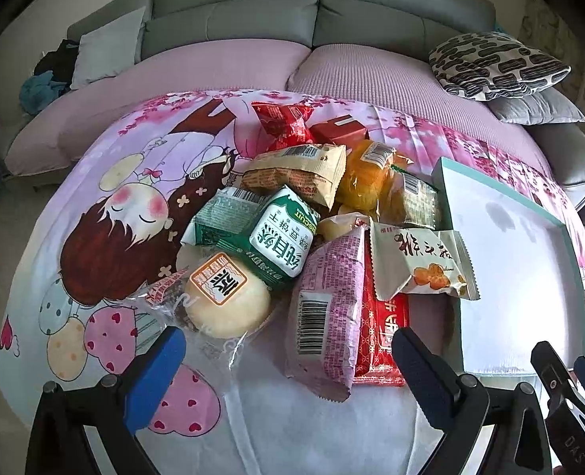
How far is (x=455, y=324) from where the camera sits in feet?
0.464

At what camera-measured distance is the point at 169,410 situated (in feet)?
0.404

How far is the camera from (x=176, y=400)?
0.129 meters

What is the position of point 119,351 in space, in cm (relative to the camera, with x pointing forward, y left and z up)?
(14.3, 13.9, -8.7)

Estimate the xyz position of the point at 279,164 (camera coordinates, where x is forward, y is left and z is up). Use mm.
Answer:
(193, 10, 60)

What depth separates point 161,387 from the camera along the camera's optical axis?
0.071 meters

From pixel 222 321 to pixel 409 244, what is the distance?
134mm

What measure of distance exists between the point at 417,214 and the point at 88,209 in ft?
1.132

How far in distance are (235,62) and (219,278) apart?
60.5 centimetres

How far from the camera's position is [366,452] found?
0.113 metres

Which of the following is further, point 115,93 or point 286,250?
point 115,93

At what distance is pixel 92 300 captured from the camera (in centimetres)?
16.0

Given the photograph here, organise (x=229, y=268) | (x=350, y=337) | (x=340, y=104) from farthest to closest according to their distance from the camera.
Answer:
1. (x=340, y=104)
2. (x=229, y=268)
3. (x=350, y=337)

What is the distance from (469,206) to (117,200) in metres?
0.400

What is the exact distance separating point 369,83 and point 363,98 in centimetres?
7.1

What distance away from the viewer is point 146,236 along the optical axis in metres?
0.202

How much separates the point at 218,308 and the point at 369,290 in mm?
95

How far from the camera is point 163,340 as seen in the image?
0.083m

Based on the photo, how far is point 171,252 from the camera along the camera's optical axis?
0.641 feet

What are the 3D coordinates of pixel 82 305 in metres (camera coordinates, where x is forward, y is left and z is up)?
(0.155, 0.192, -0.056)

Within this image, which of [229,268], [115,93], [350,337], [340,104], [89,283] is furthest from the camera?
[115,93]

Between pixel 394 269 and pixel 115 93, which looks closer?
pixel 394 269

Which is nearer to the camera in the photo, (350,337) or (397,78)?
(350,337)
